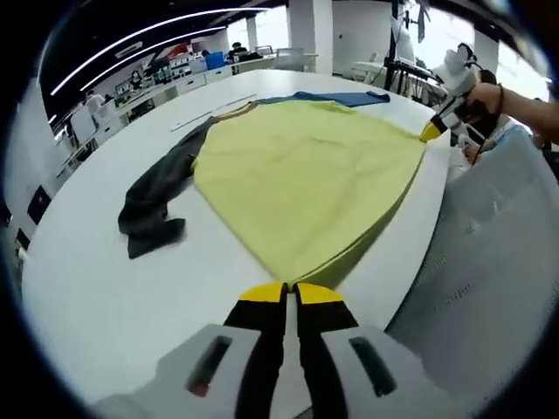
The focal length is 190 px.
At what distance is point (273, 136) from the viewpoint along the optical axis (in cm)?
29.8

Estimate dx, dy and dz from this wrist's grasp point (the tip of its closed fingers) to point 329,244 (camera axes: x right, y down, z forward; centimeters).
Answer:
(4.2, -1.5, 4.1)

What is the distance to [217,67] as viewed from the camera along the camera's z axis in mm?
1843

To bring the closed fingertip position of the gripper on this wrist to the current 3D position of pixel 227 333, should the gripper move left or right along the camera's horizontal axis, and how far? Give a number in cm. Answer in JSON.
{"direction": "left", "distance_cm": 2.1}

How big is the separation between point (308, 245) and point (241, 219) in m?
0.077

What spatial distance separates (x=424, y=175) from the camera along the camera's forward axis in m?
0.224

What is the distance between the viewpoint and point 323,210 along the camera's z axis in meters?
0.188

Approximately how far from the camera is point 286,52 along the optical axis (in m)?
2.065

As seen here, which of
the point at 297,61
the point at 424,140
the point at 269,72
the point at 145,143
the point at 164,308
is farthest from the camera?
the point at 297,61

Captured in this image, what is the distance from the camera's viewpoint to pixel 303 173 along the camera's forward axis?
0.754ft

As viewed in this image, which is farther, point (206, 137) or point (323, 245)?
point (206, 137)

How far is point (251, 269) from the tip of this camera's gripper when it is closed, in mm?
47

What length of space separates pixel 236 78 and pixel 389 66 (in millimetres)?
821

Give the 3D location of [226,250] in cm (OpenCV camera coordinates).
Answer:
(-6.1, 4.3, 17.4)

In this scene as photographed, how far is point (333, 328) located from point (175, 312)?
15.0cm

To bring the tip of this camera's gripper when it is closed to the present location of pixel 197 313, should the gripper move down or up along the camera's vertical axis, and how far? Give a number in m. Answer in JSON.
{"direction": "down", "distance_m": 0.046}

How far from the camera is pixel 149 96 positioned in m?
1.483

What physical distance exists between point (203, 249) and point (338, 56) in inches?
205.74

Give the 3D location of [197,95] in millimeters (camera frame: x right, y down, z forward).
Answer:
(-401, -498, 645)

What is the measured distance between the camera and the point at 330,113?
1.166ft

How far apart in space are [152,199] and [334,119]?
1.164ft

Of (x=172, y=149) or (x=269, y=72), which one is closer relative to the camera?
(x=172, y=149)

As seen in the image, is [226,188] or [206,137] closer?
[226,188]

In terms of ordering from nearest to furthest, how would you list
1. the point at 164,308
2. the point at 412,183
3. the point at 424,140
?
the point at 164,308 < the point at 412,183 < the point at 424,140

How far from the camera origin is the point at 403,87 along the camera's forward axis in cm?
131.3

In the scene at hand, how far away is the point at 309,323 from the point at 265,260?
9.7cm

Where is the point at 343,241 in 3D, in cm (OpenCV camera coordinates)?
(5.3, 3.3, 16.7)
